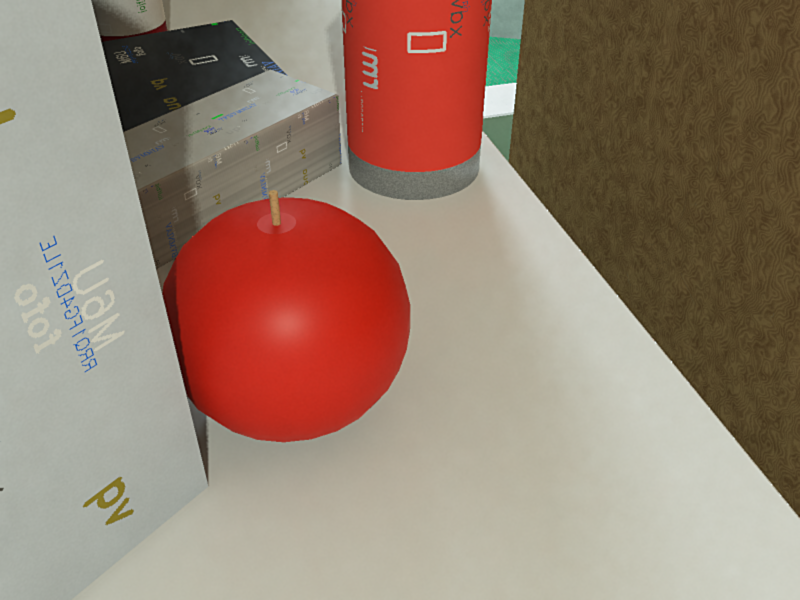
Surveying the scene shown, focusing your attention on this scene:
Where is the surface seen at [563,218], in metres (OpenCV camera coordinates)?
(0.190, -0.095, 0.918)

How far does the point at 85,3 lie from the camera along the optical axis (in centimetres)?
14.8

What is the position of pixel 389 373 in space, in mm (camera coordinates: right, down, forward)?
(-3, 22, 235)

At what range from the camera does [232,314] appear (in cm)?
21.2

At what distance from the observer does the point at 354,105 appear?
1.169 ft

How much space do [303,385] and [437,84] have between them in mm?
171

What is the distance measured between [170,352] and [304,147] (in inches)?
7.29

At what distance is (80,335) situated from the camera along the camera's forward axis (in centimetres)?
17.9

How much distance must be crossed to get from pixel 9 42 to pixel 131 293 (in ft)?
0.210

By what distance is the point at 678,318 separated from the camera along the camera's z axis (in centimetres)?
72.6

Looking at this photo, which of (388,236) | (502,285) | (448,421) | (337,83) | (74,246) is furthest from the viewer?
(337,83)

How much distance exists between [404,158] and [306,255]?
0.495ft

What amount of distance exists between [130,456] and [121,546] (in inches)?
1.20

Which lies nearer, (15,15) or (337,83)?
(15,15)

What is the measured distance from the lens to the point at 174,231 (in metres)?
0.326

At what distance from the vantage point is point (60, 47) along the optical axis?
0.148 metres

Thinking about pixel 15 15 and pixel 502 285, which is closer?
pixel 15 15

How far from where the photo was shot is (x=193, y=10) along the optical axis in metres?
0.569

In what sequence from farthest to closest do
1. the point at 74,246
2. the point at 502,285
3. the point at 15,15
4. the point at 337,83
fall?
the point at 337,83
the point at 502,285
the point at 74,246
the point at 15,15

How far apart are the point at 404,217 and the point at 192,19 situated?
0.293m

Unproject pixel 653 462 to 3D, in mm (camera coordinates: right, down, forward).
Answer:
(80, 51, 250)

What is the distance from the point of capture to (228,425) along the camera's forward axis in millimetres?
231

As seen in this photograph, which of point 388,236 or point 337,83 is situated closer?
point 388,236
